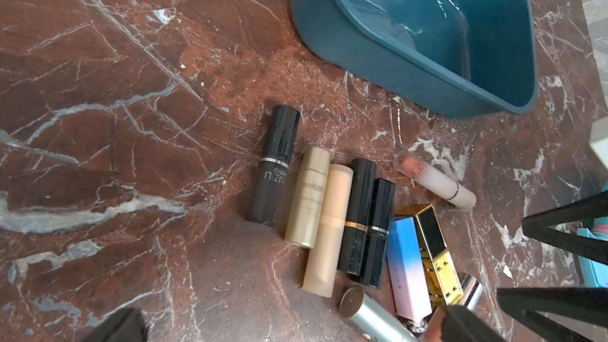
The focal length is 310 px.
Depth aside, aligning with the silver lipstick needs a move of 6.2cm right and 10.7cm down.
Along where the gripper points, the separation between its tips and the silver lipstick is 7.2cm.
